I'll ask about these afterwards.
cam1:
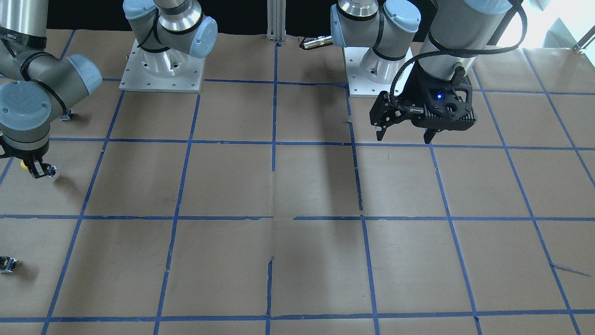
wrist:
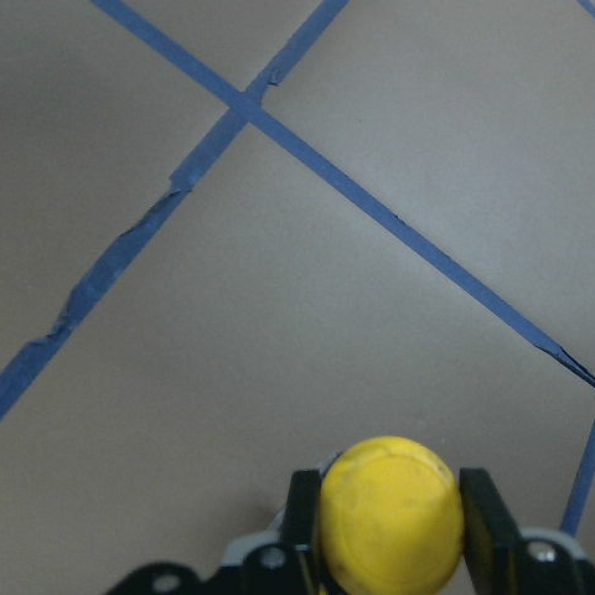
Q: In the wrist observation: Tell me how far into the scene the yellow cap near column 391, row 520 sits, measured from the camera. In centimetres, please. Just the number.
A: 14.3
